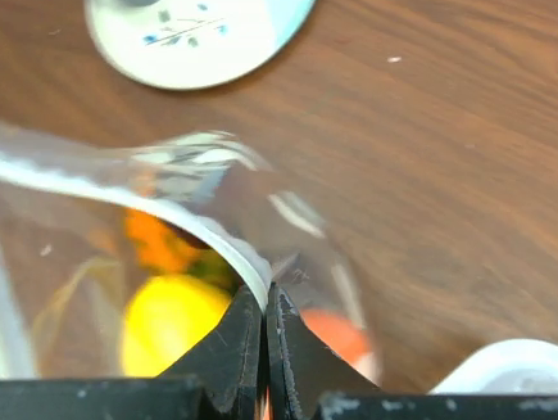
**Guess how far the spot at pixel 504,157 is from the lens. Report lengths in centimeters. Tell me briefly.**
The depth of the spot at pixel 504,157 is 36.1 centimeters.

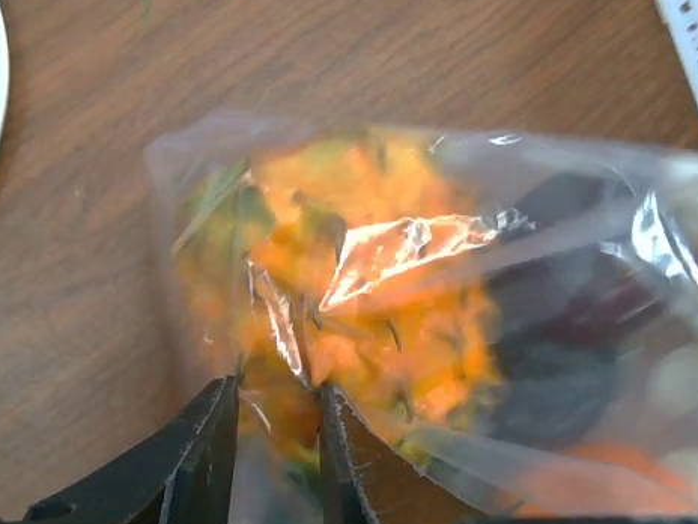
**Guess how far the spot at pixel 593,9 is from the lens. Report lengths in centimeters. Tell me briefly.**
The depth of the spot at pixel 593,9 is 29.8 centimeters.

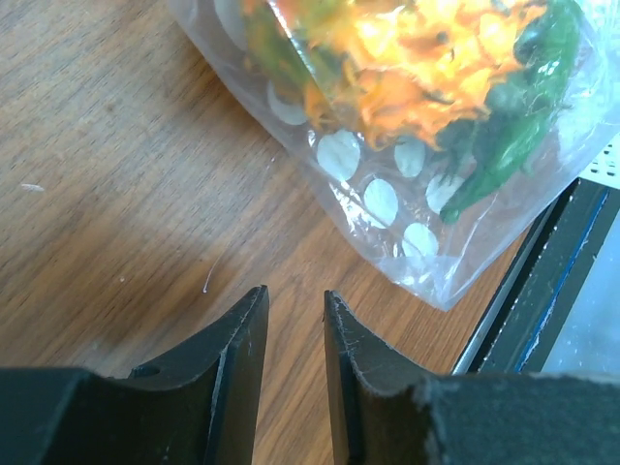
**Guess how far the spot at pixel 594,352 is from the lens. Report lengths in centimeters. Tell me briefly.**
The depth of the spot at pixel 594,352 is 51.3 centimeters.

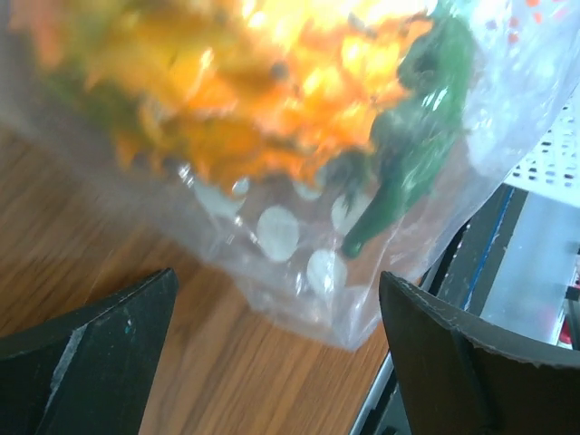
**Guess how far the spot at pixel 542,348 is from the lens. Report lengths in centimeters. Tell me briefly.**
The depth of the spot at pixel 542,348 is 7.4 centimeters.

